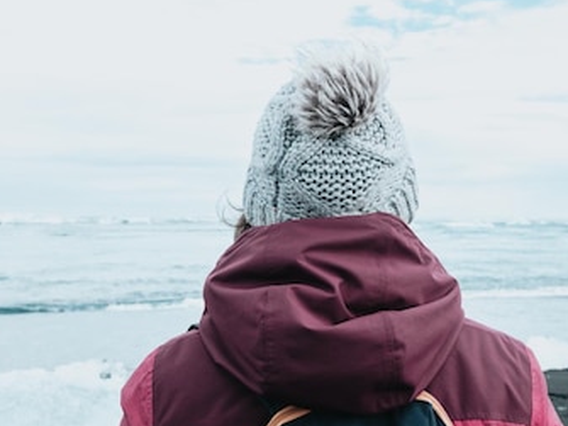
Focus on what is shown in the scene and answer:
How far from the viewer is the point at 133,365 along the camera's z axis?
8496 mm

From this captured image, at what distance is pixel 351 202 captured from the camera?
1.34 m

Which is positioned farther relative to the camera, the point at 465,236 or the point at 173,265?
the point at 465,236

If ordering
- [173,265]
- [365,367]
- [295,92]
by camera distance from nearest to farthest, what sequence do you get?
[365,367] → [295,92] → [173,265]

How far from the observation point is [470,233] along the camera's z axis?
35535mm

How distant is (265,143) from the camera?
1.45 metres

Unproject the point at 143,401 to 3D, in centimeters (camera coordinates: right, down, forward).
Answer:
(-25, 34, 137)

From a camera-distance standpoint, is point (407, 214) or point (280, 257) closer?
point (280, 257)

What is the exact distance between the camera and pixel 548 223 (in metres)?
46.3

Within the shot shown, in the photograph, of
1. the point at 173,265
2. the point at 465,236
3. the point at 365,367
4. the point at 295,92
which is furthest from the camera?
the point at 465,236

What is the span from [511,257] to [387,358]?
22141 millimetres

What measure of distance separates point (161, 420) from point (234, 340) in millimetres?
237

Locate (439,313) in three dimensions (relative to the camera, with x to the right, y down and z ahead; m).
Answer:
(0.26, 0.17, 1.26)

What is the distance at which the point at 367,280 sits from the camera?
4.05 ft

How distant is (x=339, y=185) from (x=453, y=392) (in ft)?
1.39

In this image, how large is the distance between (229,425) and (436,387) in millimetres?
372

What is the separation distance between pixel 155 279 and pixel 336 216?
15645 mm

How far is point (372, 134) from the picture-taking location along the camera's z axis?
54.7 inches

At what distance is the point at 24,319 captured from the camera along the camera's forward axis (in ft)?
38.8

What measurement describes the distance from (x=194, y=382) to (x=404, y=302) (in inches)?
15.7

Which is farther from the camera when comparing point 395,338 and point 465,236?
point 465,236

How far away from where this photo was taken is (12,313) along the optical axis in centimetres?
1247

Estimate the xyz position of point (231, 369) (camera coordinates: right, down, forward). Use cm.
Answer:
(-9, 26, 127)
